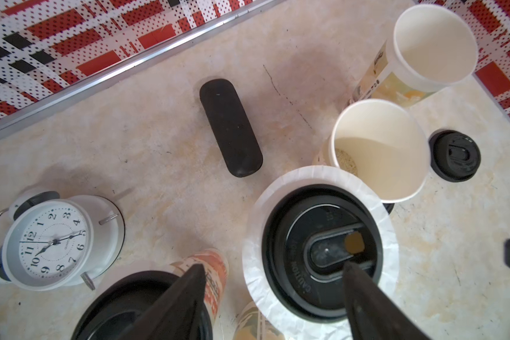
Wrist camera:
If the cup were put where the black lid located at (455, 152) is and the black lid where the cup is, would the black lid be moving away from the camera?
no

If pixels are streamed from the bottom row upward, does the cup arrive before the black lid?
no

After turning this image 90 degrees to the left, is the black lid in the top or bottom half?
top

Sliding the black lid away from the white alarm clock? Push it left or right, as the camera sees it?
right

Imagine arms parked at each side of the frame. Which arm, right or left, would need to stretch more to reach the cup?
left

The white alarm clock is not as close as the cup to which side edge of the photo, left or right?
right

